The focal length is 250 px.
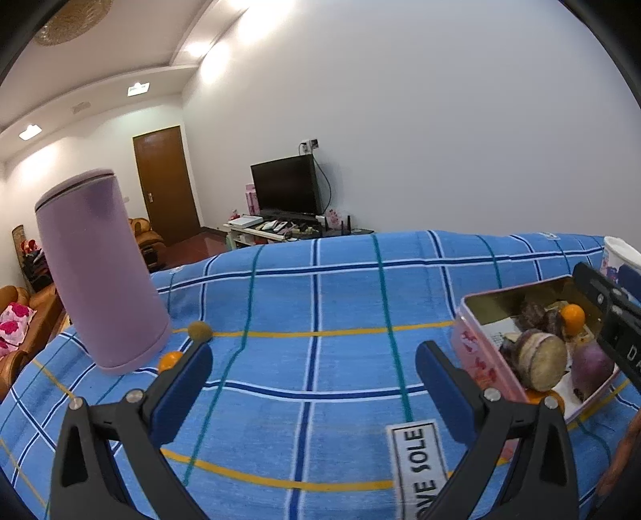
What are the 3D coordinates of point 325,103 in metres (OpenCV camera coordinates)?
(0.083, -1.162, 1.381)

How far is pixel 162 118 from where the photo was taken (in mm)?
3002

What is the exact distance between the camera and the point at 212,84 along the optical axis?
2.25 meters

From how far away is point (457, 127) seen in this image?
90.1 centimetres

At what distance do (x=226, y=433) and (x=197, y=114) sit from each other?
159.05 inches

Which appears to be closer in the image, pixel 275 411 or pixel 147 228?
pixel 275 411

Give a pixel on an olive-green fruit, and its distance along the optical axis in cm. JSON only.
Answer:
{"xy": [199, 331], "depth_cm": 25.5}

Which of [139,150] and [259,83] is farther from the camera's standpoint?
[139,150]

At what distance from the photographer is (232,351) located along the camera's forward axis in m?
0.24

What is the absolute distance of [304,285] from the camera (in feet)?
0.94

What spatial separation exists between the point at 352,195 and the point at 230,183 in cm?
185.6

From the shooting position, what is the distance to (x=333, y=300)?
27.4 cm

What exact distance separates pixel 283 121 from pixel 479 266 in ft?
6.52

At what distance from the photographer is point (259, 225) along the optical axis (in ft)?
6.72

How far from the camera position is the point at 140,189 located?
3.17m

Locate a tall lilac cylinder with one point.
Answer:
(100, 272)

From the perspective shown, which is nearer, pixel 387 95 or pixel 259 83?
pixel 387 95

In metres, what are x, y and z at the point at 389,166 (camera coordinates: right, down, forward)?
(0.445, -0.632, 1.292)

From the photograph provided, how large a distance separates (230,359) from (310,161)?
1.56 metres

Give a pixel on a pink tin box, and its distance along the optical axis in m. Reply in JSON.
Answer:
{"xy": [487, 362], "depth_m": 0.140}
